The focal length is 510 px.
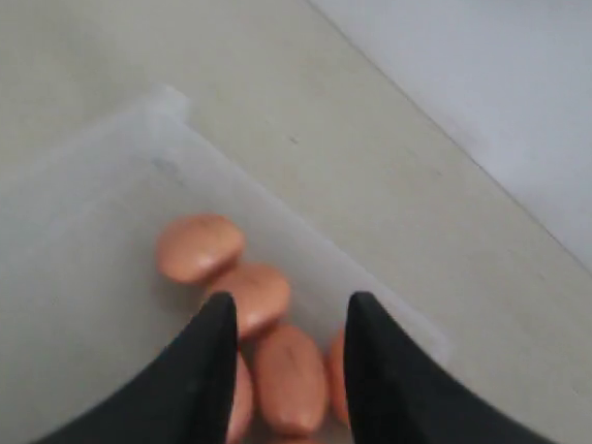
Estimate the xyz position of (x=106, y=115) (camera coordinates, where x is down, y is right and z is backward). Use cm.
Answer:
(-8.8, -15.5, -41.5)

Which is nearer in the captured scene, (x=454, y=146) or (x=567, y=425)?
(x=567, y=425)

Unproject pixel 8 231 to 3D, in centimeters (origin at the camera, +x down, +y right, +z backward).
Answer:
(0.5, -16.7, -30.0)

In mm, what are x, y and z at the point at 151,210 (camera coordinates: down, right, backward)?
(-9, -106, -373)

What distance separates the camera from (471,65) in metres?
0.47

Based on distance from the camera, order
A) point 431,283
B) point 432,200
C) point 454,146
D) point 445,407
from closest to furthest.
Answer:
point 445,407 → point 431,283 → point 432,200 → point 454,146

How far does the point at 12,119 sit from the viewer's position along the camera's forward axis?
0.39 meters

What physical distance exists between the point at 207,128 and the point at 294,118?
3.46 inches

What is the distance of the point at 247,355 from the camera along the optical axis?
30.9cm

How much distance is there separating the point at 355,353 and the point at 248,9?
52.8cm

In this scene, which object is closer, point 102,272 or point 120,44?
point 102,272

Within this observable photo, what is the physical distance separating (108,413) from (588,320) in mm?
444

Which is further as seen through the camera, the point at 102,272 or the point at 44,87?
the point at 44,87

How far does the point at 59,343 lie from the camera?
0.30 metres

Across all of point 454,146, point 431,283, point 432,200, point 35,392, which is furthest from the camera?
point 454,146

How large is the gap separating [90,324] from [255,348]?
102 millimetres

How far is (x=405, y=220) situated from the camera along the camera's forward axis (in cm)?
43.8

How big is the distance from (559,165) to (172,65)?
1.183 ft

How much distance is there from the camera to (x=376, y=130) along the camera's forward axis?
1.642 ft

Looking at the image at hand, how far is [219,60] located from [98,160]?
0.22 meters

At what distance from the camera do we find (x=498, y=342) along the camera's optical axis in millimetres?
388

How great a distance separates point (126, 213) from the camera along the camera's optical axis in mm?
367

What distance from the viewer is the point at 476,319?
396 mm
